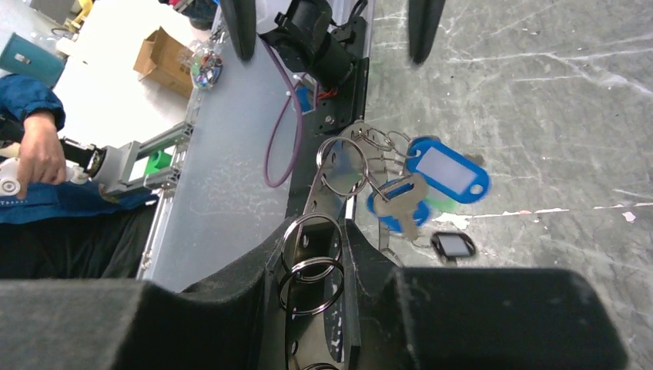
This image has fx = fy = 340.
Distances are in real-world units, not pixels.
Distance from the spot at pixel <82, 28> to the spot at pixel <561, 225>?
That's roughly 3.164 metres.
Tell me which of the spot at pixel <81, 124> and the spot at pixel <561, 225> is more distant from the lens.
The spot at pixel <81, 124> is the farther one.
The spot at pixel <229, 352> is how far from the spot at pixel <81, 124>?
Roughly 2.898 metres.
What distance is the spot at pixel <82, 28> from the camera at?
Somewhere near 2.412 metres.
How much distance separates the camera from the spot at pixel <506, 248>?
I'd say 0.294 metres.
Distance of the spot at pixel <264, 93> relative to the spot at pixel <287, 249>?
0.573 metres
Check whether the distance from the camera to the spot at pixel <287, 249> is below 0.16 metres. True or false?
true
